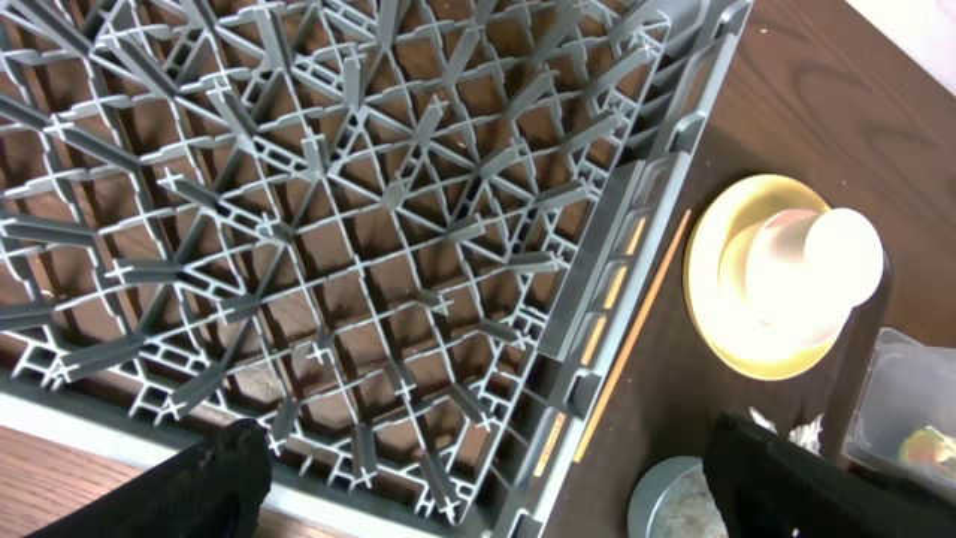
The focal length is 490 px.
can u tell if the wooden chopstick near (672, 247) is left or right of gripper Right
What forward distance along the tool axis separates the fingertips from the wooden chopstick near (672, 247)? 12.6 inches
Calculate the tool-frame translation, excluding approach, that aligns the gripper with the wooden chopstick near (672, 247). Right by 6.6 inches and down by 3.8 inches
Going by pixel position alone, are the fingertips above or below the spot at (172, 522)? Above
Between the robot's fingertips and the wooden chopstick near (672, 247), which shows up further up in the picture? The wooden chopstick near (672, 247)
